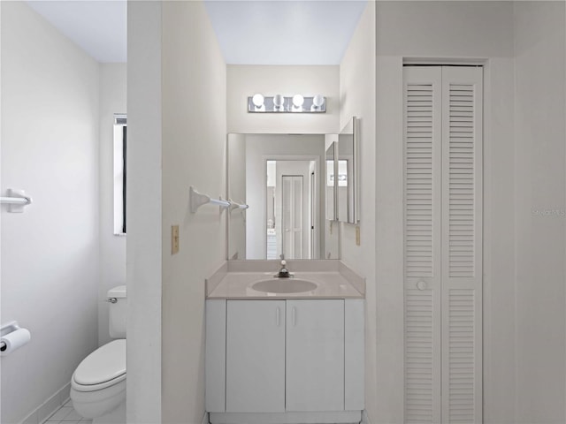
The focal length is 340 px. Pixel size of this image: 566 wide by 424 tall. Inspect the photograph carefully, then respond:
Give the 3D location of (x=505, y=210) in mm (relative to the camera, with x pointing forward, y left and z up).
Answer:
(1759, -1165, 7)

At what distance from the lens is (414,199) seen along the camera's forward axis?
5.82ft

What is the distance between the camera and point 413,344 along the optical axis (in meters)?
1.77

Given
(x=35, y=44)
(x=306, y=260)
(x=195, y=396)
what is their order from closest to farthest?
1. (x=195, y=396)
2. (x=35, y=44)
3. (x=306, y=260)

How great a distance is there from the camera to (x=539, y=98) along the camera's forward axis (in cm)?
157

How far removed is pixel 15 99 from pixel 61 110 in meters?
0.36

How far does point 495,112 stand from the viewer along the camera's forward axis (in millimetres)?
1757

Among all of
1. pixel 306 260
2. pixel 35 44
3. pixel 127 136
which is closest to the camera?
pixel 127 136

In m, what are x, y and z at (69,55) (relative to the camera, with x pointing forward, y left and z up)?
(2.29, 1.46, 1.07)

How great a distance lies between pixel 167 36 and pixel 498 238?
183 centimetres

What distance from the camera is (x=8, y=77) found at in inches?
71.4

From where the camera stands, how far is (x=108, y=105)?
2.61m

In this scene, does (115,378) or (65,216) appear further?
(65,216)

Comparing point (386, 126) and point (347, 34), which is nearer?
point (386, 126)

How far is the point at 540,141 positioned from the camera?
5.13 feet

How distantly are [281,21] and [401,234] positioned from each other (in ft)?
4.93

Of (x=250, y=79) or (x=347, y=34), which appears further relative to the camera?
(x=250, y=79)

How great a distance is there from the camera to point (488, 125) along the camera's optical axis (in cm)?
176

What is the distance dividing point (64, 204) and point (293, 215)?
5.29ft

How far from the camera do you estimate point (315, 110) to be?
2672mm

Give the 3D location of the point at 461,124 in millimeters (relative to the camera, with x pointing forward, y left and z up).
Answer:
(1779, -945, 462)

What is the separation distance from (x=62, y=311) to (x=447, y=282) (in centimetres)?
240

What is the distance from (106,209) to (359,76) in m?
2.09
